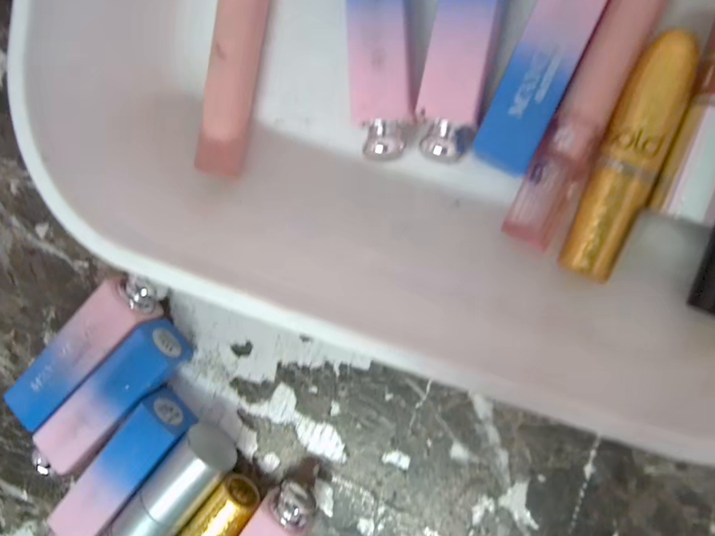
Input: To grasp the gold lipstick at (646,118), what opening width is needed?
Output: 0.7 inches
